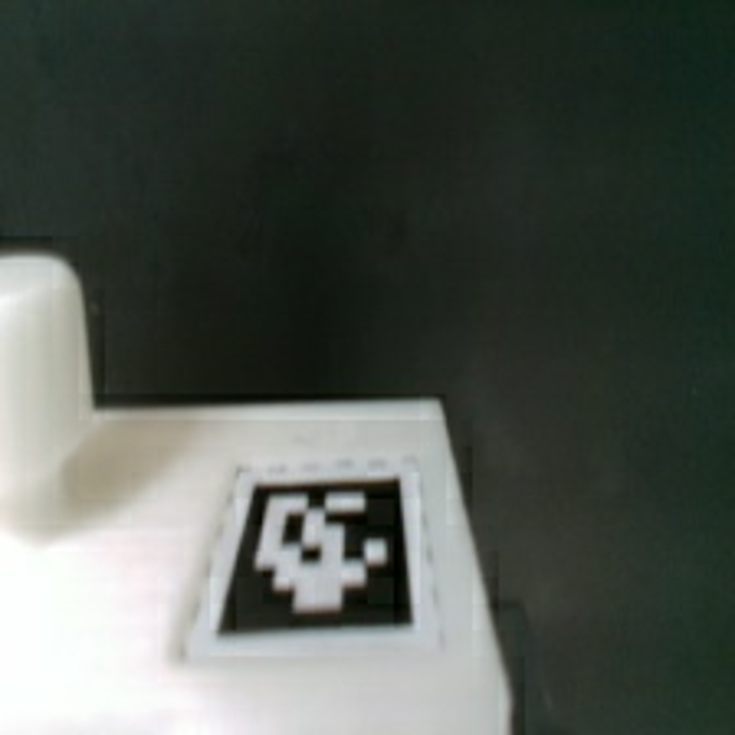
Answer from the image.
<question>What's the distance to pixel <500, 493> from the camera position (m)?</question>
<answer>It's 0.145 m away.</answer>
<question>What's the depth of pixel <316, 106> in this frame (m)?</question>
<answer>Around 0.123 m.</answer>
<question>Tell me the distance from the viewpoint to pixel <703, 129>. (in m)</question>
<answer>It's roughly 0.127 m from the lens.</answer>
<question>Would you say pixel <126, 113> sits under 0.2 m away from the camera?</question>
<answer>yes</answer>
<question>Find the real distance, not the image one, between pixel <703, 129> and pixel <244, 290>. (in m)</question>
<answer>~0.115 m</answer>
